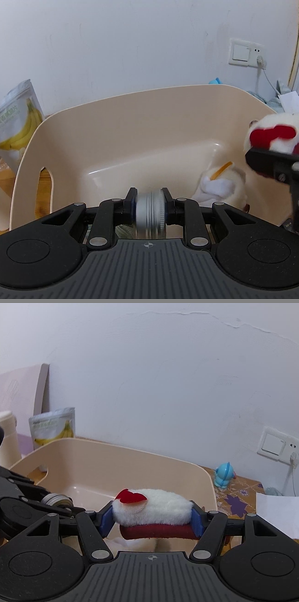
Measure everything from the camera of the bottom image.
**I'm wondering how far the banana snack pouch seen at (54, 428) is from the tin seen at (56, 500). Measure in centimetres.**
Approximately 26.8 cm

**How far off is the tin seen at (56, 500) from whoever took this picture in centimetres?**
Approximately 17.7 cm

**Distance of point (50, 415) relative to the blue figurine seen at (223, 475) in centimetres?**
Approximately 45.9 cm

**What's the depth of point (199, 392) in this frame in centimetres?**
Approximately 44.7 cm

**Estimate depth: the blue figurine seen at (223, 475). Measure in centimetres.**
Approximately 41.0 cm

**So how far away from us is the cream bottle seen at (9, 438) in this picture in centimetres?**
Approximately 27.8 cm

